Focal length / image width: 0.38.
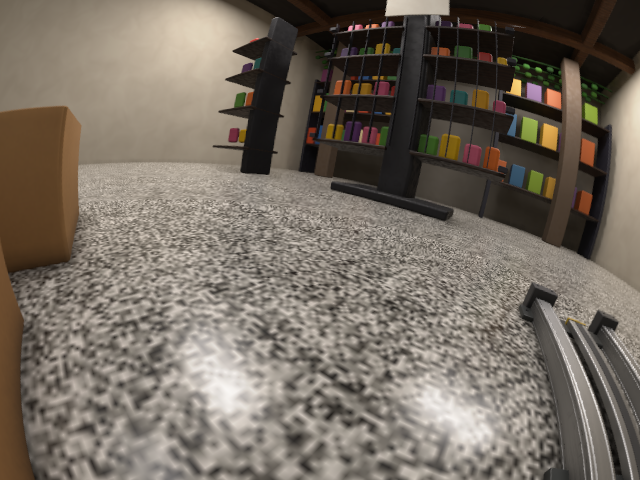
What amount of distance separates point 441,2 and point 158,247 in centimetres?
258.7

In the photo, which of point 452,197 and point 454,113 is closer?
point 454,113

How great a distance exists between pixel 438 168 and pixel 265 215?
4.262 m

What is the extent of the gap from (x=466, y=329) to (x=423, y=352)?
0.382 ft

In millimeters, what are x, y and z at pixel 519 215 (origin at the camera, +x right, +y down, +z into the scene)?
(3541, -435, 3264)

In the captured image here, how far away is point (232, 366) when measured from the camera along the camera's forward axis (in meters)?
0.199

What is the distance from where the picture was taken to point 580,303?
1.501 ft

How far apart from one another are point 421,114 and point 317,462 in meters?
2.035

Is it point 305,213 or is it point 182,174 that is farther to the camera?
point 182,174

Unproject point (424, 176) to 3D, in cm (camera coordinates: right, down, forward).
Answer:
(200.6, -121.9, 424.9)

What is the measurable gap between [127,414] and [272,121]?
269.1cm

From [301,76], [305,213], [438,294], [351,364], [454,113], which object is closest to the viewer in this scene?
[351,364]

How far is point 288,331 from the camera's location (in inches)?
10.55

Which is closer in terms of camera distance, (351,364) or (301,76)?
(351,364)

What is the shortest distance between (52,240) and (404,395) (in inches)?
21.39

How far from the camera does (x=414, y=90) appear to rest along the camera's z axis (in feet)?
5.142

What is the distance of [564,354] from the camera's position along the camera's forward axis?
18.6cm

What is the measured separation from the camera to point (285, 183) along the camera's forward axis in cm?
194.9

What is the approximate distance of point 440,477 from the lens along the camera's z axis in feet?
0.342

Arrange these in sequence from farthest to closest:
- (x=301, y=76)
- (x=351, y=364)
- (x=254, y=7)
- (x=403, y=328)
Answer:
(x=301, y=76), (x=254, y=7), (x=403, y=328), (x=351, y=364)

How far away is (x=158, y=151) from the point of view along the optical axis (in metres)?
2.823

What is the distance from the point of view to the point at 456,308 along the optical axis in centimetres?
37.9

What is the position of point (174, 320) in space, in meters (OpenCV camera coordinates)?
(-0.169, 0.093, 0.235)
